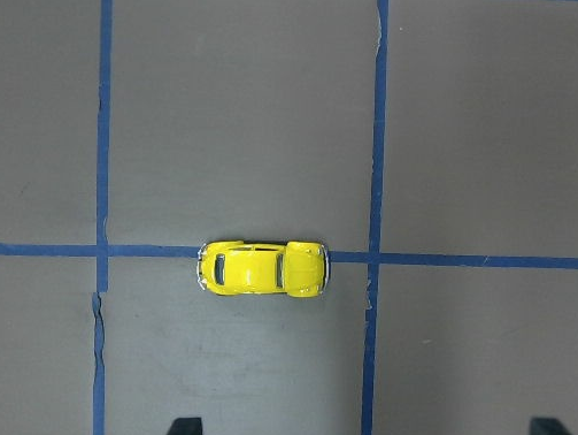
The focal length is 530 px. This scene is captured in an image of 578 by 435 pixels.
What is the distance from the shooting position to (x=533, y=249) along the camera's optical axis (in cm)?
46.8

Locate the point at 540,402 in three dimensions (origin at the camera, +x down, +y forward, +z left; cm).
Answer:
(16.8, 46.8, -23.0)

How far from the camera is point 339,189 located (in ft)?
1.557

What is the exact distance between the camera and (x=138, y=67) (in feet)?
1.574

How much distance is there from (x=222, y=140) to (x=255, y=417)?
25.0 cm

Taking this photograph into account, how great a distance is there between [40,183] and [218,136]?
162 millimetres

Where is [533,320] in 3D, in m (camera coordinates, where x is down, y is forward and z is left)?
(0.093, 0.468, -0.222)

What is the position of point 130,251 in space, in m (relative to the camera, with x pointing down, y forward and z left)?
(0.030, 0.482, 0.140)

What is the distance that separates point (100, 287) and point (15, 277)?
0.247 ft

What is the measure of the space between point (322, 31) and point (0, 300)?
37.1 centimetres

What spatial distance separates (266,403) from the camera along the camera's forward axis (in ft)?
1.570

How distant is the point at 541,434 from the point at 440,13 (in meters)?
0.419

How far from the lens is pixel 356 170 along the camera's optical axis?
0.474m

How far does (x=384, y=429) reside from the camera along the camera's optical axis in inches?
18.68

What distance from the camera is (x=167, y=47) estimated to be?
1.571 ft

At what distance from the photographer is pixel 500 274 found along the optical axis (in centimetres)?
46.9

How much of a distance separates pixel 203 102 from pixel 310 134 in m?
0.098

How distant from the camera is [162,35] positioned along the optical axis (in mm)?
479
